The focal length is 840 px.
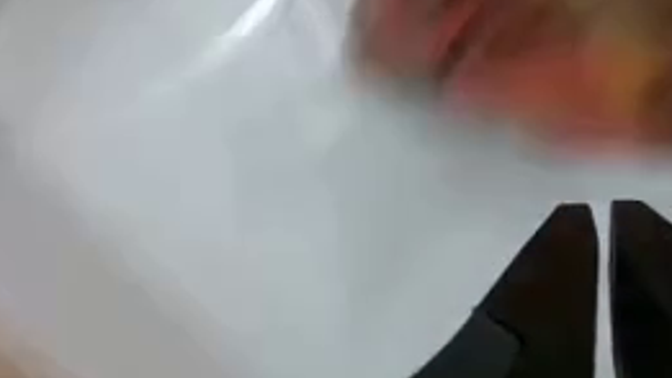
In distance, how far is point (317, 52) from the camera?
0.197 metres

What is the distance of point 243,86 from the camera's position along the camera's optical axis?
0.199 m

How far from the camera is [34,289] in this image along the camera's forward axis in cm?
21.1

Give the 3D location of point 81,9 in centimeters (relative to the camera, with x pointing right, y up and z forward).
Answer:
(-5.6, 4.1, 19.9)

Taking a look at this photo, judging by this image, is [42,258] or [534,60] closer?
[534,60]

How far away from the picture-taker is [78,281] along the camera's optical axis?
0.210m

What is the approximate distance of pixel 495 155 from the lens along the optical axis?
0.197m

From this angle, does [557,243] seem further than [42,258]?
No

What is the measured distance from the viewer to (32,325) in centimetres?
21.2

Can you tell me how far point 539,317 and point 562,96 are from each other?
6.2cm

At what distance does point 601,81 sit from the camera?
4.73 inches

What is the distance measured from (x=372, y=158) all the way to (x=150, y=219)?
0.170 feet

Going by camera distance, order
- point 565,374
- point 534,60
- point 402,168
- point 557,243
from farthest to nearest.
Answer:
1. point 402,168
2. point 534,60
3. point 557,243
4. point 565,374

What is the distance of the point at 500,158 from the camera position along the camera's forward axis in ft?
0.648

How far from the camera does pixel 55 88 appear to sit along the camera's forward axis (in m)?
0.202

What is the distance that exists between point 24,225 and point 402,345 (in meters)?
0.091

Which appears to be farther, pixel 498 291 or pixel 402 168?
pixel 402 168

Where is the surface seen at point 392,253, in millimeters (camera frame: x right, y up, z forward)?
(14, -15, 203)

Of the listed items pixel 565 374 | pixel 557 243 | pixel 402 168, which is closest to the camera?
pixel 565 374

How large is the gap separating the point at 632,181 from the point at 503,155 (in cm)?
3.3

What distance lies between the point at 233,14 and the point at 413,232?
0.066 metres

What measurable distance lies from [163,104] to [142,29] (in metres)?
0.018

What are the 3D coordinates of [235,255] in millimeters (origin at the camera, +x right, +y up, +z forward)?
(-22, -15, 205)
